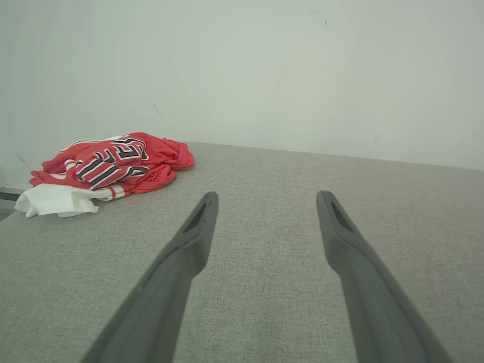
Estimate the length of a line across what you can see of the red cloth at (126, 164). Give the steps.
True size ≈ 22.6 cm
Endpoints: (31, 179), (192, 155)
Size in pixels = sqrt((192 - 31)^2 + (179 - 155)^2) = 163 px
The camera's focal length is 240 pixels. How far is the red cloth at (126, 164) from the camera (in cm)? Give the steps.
Depth = focal length * true size / size in pixels = 240 * 22.6 / 163 = 33.3 cm
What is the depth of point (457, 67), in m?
0.559
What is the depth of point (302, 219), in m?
0.292
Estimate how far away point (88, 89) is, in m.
0.629
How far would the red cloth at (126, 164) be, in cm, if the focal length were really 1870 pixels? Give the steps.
Depth = focal length * true size / size in pixels = 1870 * 22.6 / 163 = 259.3 cm
